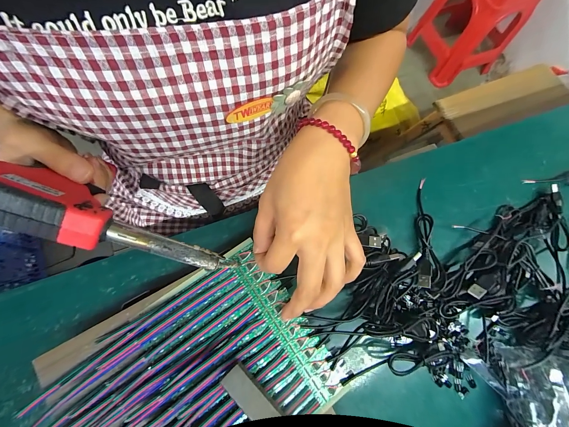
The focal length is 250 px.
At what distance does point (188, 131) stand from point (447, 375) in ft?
1.147

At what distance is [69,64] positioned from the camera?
0.150m

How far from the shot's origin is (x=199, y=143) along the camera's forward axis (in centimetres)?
22.3

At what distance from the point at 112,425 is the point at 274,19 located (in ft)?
1.072

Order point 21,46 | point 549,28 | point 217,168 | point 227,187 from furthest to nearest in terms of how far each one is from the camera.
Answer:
1. point 549,28
2. point 227,187
3. point 217,168
4. point 21,46

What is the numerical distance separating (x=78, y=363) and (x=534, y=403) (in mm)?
415

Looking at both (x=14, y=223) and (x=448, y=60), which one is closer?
(x=14, y=223)

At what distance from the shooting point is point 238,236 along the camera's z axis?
0.924ft

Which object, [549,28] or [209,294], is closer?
[209,294]

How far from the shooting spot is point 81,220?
0.169 m

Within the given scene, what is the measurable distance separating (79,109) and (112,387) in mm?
217

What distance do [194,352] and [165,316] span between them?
4.1cm

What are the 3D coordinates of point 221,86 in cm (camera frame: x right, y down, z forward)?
(-4.6, -9.2, 18.1)

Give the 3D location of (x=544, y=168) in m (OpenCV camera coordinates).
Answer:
(0.348, -0.060, 0.335)

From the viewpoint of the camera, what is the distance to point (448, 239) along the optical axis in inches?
11.94

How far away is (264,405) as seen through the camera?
0.660 ft

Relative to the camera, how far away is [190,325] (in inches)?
8.93

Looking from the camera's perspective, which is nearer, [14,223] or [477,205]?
[14,223]

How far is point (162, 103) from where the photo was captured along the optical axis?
6.99 inches

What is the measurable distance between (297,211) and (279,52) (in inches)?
4.38

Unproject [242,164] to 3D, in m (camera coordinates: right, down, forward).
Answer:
(-0.050, -0.058, 0.299)

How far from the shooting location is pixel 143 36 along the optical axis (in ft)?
0.484

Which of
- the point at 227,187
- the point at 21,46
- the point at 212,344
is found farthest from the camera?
the point at 227,187
